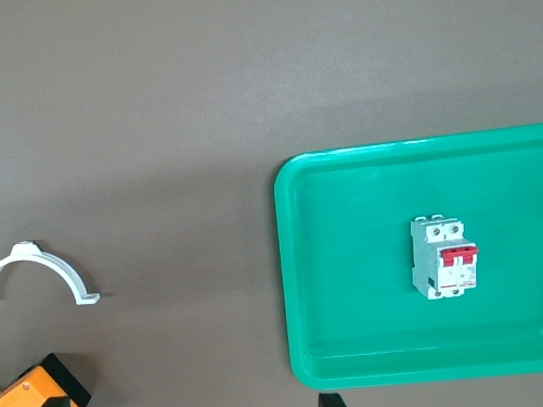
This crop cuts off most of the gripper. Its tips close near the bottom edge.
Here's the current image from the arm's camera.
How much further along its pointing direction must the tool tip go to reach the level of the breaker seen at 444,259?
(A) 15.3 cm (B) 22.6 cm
(B) 22.6 cm
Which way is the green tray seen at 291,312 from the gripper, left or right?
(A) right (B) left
(A) right
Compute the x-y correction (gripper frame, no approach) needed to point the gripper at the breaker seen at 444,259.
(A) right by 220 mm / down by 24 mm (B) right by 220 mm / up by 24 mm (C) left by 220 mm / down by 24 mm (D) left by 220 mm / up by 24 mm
(B) right by 220 mm / up by 24 mm
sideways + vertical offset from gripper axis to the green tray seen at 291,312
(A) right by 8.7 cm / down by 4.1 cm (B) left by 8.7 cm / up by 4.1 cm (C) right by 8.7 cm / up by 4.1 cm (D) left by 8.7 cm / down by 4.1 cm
(A) right by 8.7 cm / down by 4.1 cm
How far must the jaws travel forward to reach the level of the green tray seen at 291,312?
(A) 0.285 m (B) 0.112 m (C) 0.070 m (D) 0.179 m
(A) 0.285 m
